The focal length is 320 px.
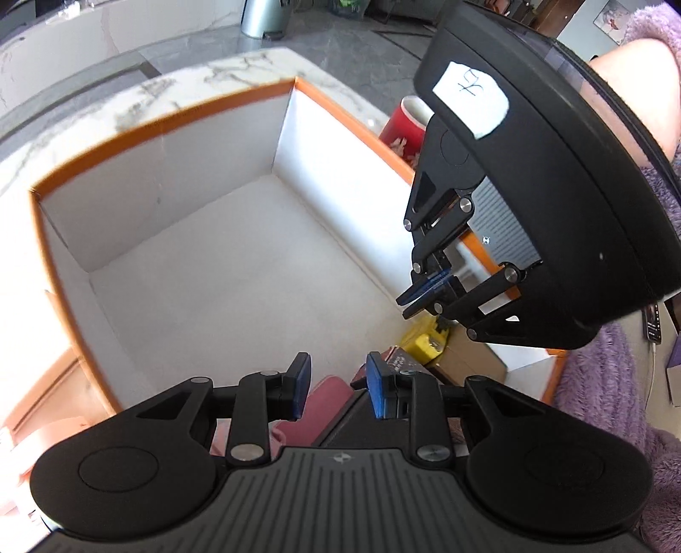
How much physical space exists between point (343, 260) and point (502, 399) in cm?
20.1

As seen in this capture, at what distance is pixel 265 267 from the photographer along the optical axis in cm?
24.0

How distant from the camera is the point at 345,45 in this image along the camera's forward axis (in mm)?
1322

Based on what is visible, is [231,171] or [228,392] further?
[231,171]

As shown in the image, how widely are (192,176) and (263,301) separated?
4.41 inches

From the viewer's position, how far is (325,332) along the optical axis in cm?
23.6

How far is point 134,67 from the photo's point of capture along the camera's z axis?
831 mm

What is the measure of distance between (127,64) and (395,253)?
56.12 inches

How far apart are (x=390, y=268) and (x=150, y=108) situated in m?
0.340

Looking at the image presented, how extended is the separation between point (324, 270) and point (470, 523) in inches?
8.98

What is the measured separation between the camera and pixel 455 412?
87 millimetres

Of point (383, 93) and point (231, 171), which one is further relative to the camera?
point (383, 93)

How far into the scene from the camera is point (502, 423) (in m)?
0.065

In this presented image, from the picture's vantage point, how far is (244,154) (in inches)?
9.48

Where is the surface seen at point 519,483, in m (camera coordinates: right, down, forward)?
(0.034, 0.039, 0.045)

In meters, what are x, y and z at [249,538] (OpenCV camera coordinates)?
(-0.016, 0.041, 0.036)

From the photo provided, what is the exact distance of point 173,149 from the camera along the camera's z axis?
0.176 metres

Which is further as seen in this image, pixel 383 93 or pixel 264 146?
pixel 383 93

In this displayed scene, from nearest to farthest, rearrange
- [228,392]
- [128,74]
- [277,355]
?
[228,392] < [277,355] < [128,74]

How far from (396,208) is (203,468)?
0.232m

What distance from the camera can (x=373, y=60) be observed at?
1.326 m

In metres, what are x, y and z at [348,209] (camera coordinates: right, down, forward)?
(0.002, -0.065, 0.280)

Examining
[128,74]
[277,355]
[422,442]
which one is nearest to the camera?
[422,442]
